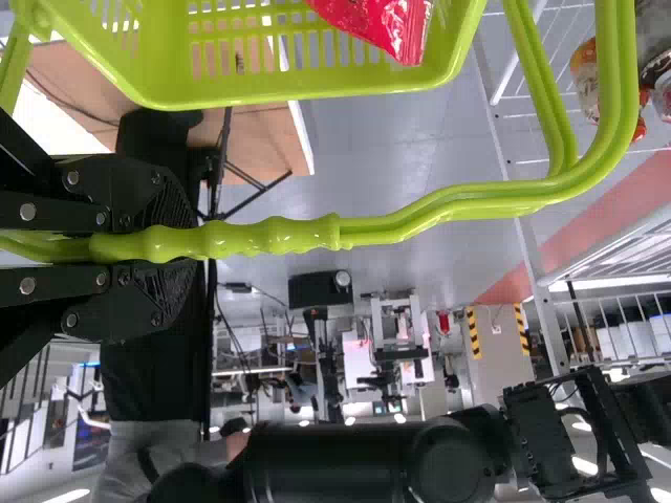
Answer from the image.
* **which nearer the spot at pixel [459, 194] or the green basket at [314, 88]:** the spot at pixel [459, 194]
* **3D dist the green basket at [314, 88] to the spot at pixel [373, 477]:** 343mm
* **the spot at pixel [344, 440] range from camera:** 374mm
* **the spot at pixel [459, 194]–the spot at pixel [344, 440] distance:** 285mm
